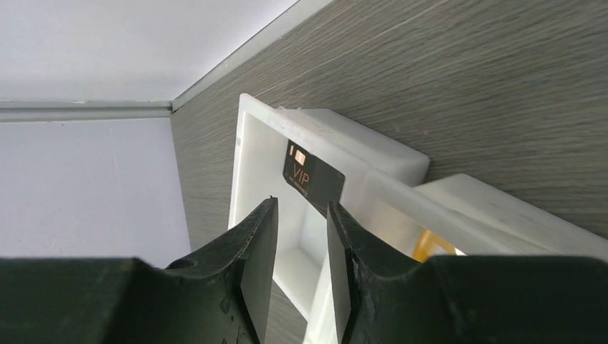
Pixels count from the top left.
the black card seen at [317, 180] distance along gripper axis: 2.0 in.
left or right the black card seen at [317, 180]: Right.
